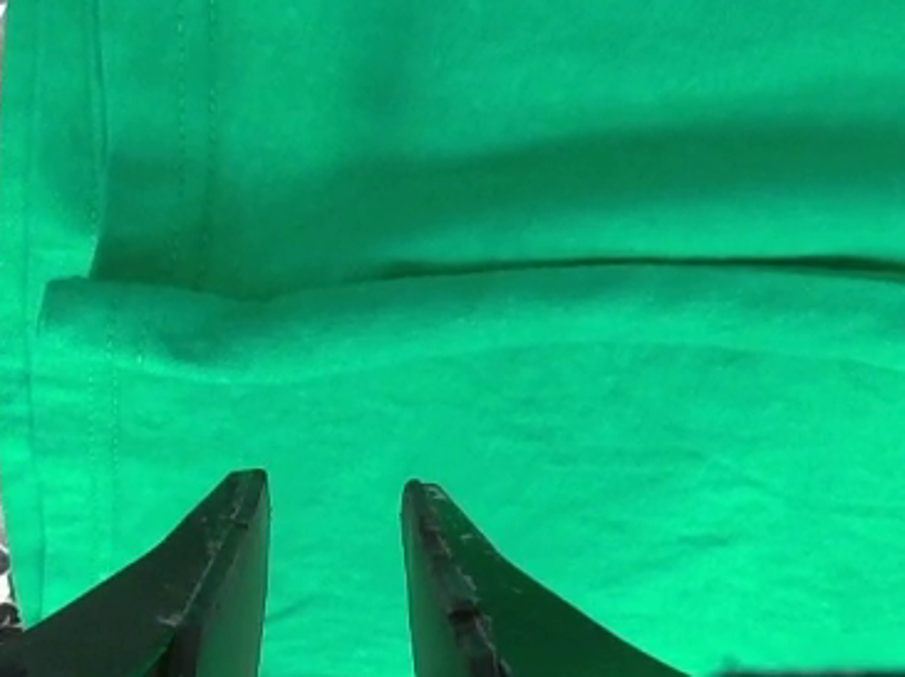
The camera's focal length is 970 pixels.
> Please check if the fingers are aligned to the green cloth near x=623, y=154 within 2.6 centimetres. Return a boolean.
False
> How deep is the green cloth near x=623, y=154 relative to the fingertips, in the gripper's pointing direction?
Roughly 2.8 inches
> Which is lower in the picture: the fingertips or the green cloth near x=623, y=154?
The fingertips
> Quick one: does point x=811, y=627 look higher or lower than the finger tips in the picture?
Lower
